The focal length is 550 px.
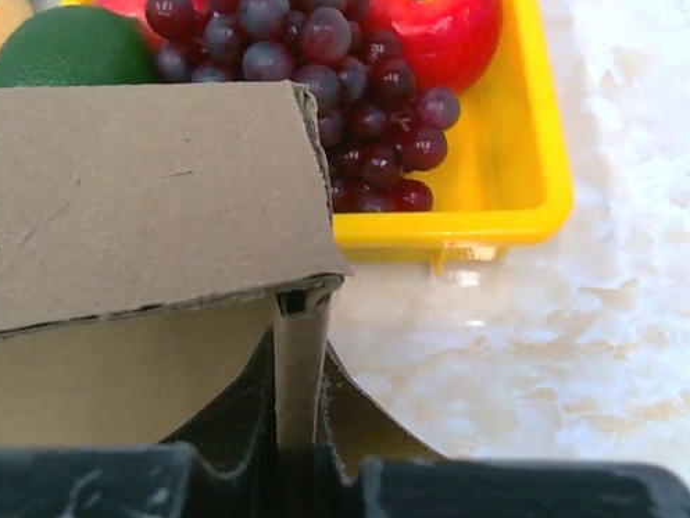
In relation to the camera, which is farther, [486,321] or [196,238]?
[486,321]

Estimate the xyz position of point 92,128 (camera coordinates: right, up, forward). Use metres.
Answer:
(-0.043, 0.022, 0.089)

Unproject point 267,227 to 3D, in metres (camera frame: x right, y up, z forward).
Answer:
(-0.011, 0.004, 0.077)

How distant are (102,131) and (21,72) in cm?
15.4

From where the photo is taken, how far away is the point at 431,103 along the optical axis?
24.4cm

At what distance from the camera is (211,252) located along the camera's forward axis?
73 mm

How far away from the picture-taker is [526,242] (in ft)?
0.743

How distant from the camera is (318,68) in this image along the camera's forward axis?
0.217m

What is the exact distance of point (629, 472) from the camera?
0.113 feet

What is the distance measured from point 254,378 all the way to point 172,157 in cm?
4.6

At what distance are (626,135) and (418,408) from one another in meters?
0.190

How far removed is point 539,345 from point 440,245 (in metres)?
0.078

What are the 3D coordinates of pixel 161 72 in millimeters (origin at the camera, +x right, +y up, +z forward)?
(-79, 80, 231)

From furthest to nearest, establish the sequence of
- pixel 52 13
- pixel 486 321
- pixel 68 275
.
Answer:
pixel 486 321 → pixel 52 13 → pixel 68 275

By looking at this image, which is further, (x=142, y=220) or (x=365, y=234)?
(x=365, y=234)

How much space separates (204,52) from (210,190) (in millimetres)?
176

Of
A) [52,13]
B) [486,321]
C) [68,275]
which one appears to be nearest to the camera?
[68,275]

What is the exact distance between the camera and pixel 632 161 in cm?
29.9

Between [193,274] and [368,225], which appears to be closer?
[193,274]

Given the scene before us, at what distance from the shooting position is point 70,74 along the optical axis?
206 millimetres

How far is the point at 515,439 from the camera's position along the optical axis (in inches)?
9.65

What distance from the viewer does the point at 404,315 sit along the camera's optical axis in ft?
0.888

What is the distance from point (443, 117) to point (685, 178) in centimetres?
14.5
